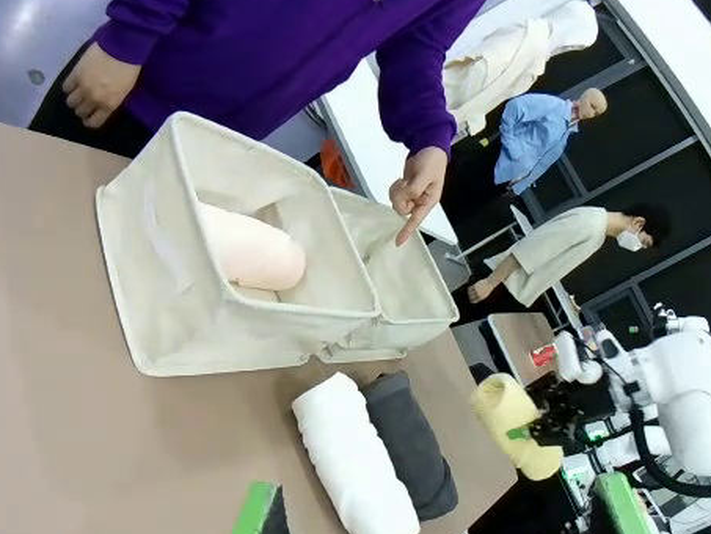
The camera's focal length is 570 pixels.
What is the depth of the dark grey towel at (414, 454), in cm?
76.9
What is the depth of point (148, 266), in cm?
48.5
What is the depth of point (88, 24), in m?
1.632
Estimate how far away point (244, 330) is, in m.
0.513
